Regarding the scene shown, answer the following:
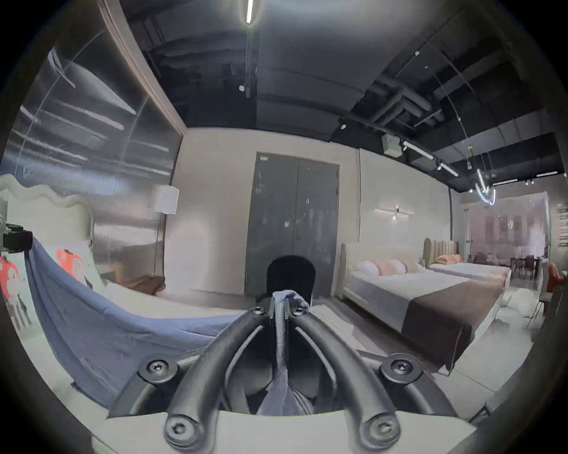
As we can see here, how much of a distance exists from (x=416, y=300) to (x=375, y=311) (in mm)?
617

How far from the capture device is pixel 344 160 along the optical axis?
278.0 cm

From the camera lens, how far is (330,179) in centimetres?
272.7

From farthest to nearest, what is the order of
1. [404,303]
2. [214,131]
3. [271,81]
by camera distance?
[214,131], [271,81], [404,303]

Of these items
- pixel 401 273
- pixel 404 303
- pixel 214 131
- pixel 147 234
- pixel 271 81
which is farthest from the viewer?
pixel 214 131

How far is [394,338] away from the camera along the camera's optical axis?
124.4 centimetres

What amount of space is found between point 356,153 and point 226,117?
8.222 feet

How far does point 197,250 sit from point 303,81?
2.706 m

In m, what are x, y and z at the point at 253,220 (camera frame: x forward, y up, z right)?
(2.509, 0.111, -0.468)

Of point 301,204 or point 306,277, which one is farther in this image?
point 301,204

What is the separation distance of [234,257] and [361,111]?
12.258ft

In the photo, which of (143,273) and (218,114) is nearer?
(143,273)

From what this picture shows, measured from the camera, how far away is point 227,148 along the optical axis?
2480mm

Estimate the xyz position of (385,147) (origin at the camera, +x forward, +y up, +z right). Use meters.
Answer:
(2.903, 1.730, 2.168)

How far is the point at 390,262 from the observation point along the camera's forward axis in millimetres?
2324

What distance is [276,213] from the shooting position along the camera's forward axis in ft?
8.432

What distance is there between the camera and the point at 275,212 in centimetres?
256.9

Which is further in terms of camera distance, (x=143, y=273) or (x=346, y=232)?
(x=346, y=232)

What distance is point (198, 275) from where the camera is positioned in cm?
231.2

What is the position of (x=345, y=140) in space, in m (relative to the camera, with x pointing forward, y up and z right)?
(2.851, 1.702, 1.203)

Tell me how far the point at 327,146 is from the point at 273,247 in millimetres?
2021

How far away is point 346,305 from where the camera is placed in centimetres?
228.2

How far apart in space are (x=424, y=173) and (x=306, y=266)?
4.098 m
